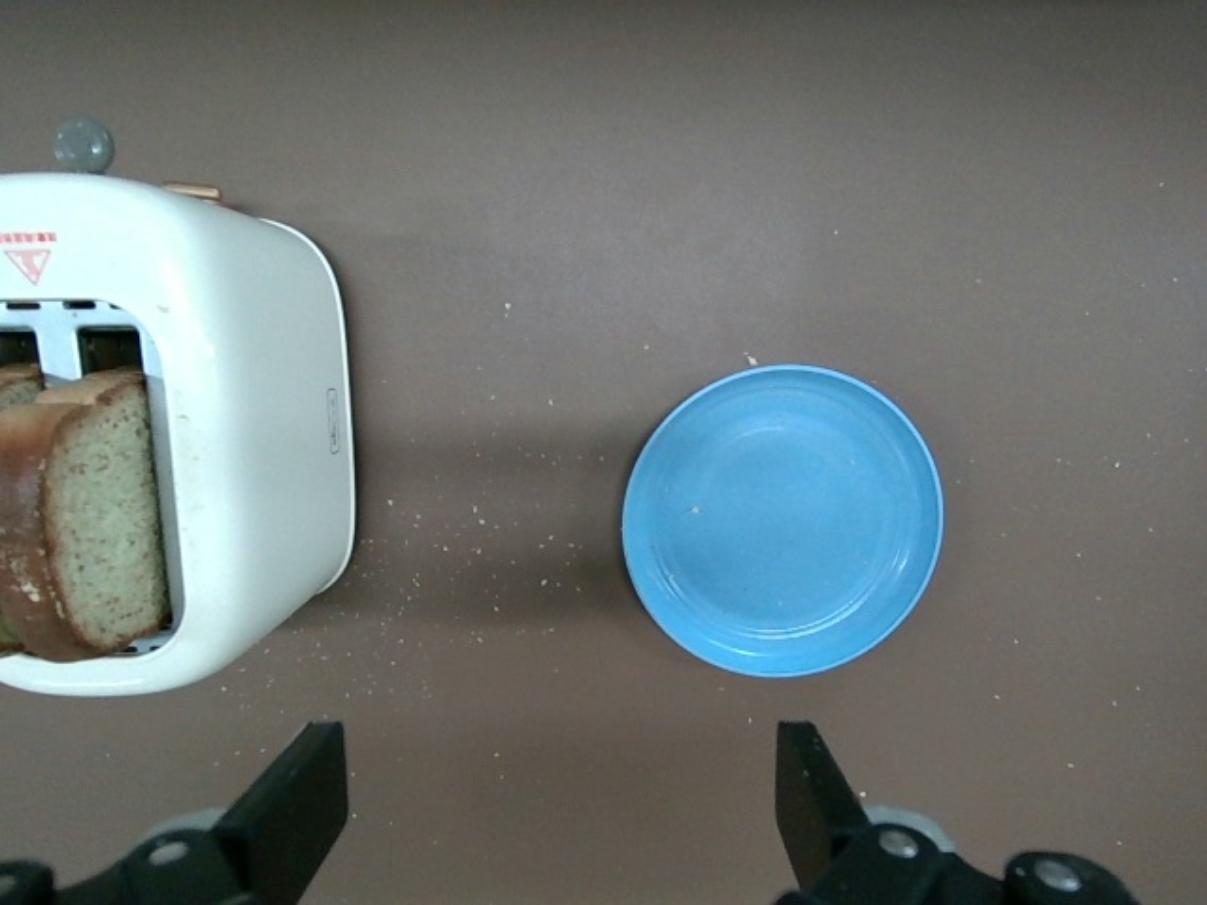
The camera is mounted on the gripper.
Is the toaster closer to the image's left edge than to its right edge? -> yes
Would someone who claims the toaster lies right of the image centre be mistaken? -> yes
